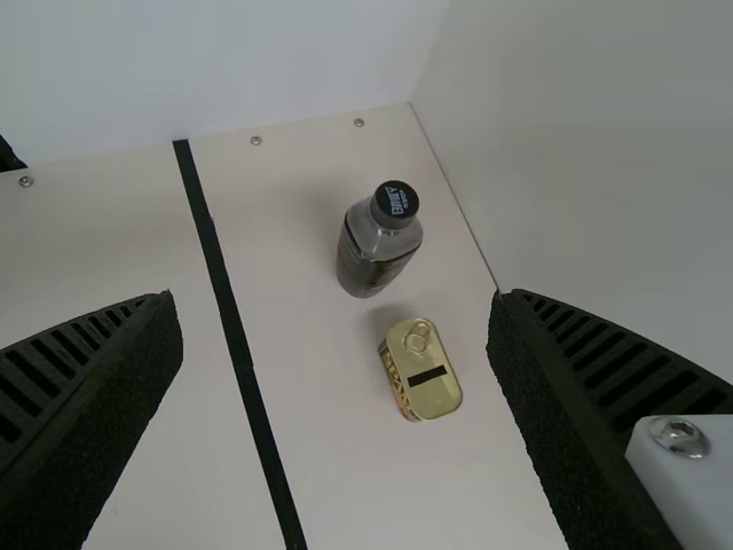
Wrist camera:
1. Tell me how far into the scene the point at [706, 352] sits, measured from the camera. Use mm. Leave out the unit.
338
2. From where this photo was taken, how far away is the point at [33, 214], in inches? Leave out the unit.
19
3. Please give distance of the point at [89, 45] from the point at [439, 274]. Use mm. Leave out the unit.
423
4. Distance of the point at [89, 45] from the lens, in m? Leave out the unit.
0.40
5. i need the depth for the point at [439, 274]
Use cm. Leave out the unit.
55
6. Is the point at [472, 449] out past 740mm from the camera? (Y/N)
N
